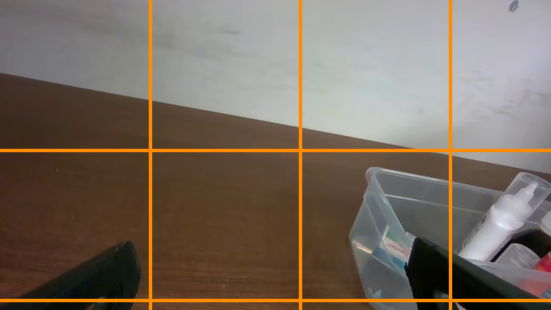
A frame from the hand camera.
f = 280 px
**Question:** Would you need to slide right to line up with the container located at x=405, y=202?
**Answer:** Yes

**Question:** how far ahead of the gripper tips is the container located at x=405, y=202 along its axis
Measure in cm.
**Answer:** 21.7

